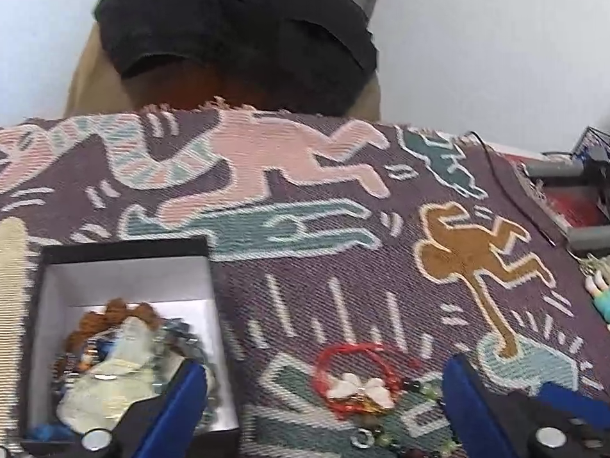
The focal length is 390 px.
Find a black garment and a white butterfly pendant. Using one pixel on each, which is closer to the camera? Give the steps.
Black garment: at (278, 28), depth ≈ 54.3 cm
White butterfly pendant: at (345, 387), depth ≈ 23.5 cm
Compare the depths: 23.5 < 54.3
Closer: white butterfly pendant
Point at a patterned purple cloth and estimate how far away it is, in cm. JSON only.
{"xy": [345, 231], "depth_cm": 34.9}
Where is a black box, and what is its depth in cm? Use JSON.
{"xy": [167, 274], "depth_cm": 22.5}
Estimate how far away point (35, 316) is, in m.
0.17
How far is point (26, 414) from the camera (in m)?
0.13
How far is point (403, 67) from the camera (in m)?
1.40
